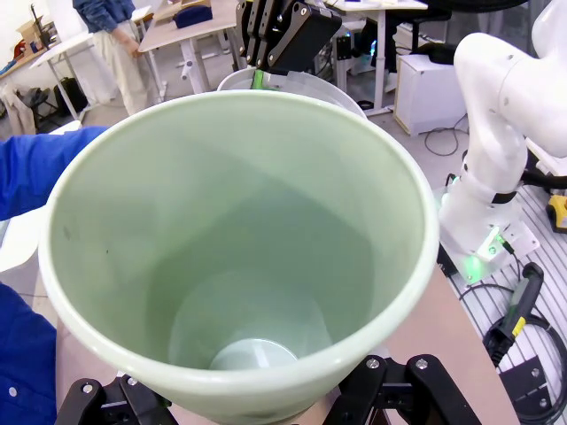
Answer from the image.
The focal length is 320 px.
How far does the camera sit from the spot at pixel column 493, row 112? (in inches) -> ~15.5 inches.
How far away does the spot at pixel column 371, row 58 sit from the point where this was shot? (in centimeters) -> ~248.1 centimeters.
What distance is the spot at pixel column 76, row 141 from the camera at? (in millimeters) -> ~363 millimeters.
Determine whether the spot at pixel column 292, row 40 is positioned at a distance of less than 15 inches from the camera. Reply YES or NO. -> YES.
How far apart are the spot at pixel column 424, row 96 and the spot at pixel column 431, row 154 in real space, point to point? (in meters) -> ~0.376 meters.
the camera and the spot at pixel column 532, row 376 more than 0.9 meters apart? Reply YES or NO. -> NO.
